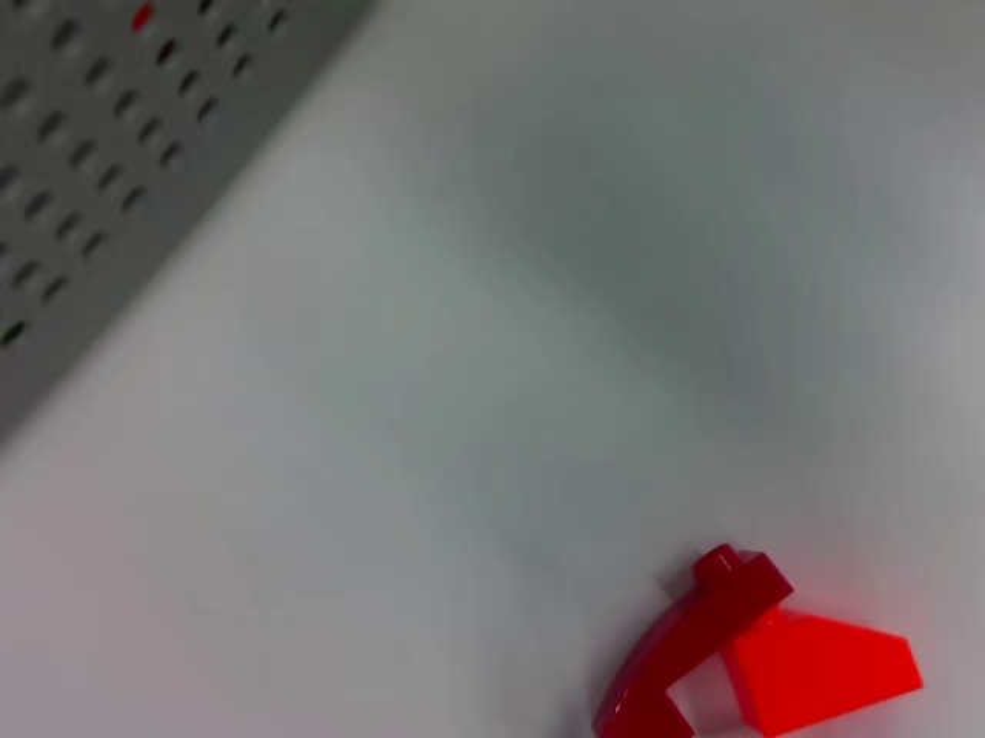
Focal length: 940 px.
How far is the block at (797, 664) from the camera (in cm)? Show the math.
Physical size ≈ 3.3 cm
Opposite edges: (732, 687), (890, 634)
Size in pixels = √((890 − 732)² + (687 − 634)²) = 167 px
Distance = focal length × physical size / size in pixels = 940 × 3.3 / 167 = 18.6 cm
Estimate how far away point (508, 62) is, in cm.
20.6
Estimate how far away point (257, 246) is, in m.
0.200
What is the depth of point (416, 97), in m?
0.205
